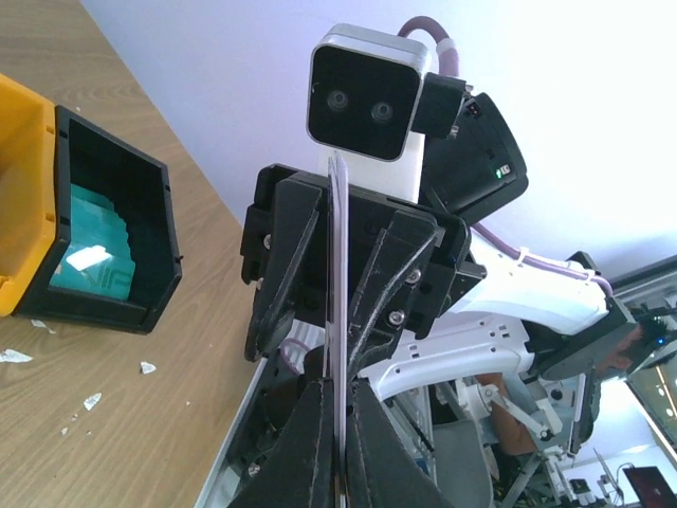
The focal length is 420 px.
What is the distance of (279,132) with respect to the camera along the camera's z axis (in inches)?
26.56

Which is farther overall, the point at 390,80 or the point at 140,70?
the point at 140,70

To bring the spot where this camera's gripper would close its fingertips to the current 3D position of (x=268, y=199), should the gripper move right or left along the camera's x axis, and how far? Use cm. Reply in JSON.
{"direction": "left", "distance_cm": 3.3}

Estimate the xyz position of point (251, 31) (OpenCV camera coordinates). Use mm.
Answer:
(-128, -340, 617)

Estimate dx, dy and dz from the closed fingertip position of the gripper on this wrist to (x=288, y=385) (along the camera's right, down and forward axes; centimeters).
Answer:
(-6.4, 13.0, 44.1)

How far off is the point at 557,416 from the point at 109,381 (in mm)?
1382

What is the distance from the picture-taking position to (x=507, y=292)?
0.356 m

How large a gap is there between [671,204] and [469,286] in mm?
551

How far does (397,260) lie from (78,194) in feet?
1.262

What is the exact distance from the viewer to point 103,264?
1.281 ft

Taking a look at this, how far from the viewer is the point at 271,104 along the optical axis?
0.657m

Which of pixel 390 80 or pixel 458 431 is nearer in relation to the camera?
pixel 390 80

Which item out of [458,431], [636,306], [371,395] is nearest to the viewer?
[371,395]

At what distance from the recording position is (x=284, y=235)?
155 mm

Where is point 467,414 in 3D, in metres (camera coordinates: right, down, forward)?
(0.435, 0.521, 1.382)

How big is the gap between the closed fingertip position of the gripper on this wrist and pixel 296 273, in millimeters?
60

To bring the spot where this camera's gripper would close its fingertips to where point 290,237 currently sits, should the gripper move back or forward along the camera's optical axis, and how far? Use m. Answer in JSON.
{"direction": "forward", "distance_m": 0.059}

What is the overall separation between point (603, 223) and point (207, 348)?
644 millimetres

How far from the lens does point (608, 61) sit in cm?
56.6

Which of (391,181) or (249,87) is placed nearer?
(391,181)

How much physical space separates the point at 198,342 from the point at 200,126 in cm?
37.6

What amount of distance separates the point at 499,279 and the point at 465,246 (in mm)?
166

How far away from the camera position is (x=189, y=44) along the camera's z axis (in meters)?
0.635

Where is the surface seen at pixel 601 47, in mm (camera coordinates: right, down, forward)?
(360, -288, 558)

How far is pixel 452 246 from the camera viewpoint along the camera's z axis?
193 millimetres

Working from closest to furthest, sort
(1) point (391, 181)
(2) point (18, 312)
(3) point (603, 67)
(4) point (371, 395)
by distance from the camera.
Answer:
(4) point (371, 395) → (1) point (391, 181) → (2) point (18, 312) → (3) point (603, 67)

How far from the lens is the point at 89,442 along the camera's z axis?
0.333m
